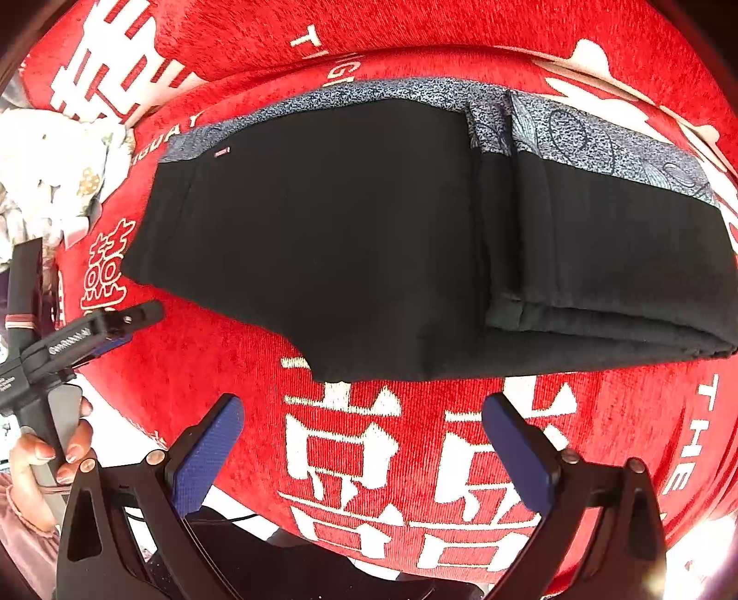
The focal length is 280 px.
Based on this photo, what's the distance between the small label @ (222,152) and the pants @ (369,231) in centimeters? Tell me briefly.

~18.4 cm

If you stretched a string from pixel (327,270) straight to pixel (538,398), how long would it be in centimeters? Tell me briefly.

Straight line: 15.0 cm.

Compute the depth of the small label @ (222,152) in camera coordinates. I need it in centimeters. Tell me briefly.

Close to 21.9 cm.

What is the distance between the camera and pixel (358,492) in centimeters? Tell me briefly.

That's 16.8 cm.

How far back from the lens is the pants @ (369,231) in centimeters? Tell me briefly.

That's 16.7 cm.

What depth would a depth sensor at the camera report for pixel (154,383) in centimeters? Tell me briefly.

25.3 cm or so.

